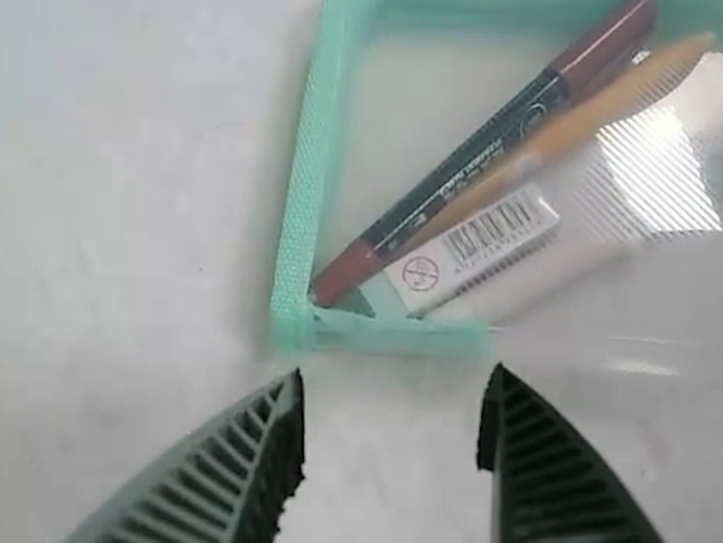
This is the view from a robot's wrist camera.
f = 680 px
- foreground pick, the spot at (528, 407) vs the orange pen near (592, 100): spot at (528, 407)
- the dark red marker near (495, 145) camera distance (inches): 8
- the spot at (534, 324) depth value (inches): 8
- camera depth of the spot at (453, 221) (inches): 8
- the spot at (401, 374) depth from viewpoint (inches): 8
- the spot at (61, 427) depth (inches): 8
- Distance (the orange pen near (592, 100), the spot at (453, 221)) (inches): 2
